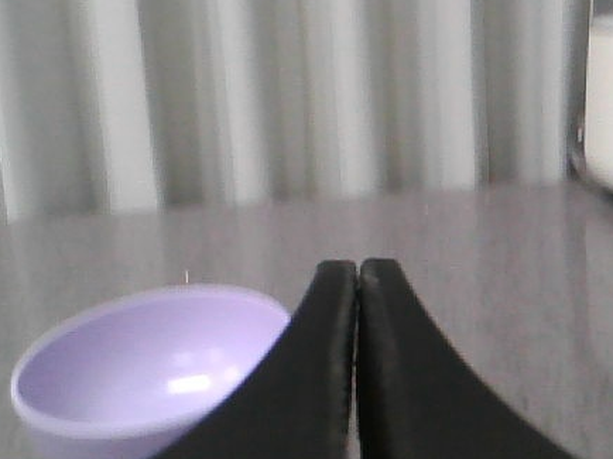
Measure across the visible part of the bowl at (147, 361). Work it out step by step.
Physical size ~ 13.2 cm
Endpoints: (31, 439), (254, 291)
Size in the image = sqrt((254 - 31)**2 + (439 - 291)**2) = 268 px
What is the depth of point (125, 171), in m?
0.804
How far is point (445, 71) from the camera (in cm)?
80.8
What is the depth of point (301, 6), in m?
0.795
